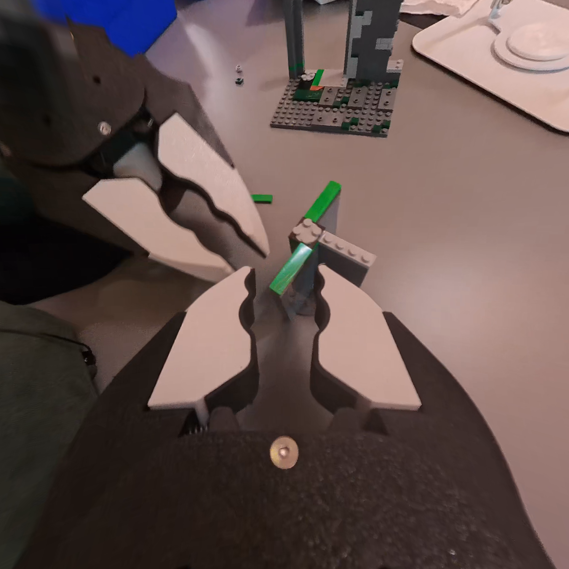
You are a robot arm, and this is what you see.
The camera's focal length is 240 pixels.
At what distance from the camera does pixel x=272, y=422 appear?
Answer:
0.167 m
How far into the scene is pixel x=538, y=232, counting from the camera?
Answer:
0.193 m
Report the point-to-point distance between pixel x=219, y=212 and pixel x=277, y=397.
Answer:
0.132 m
Which is closer to the camera if you compare pixel x=3, y=335 and pixel x=293, y=74?
Answer:
Pixel x=3, y=335
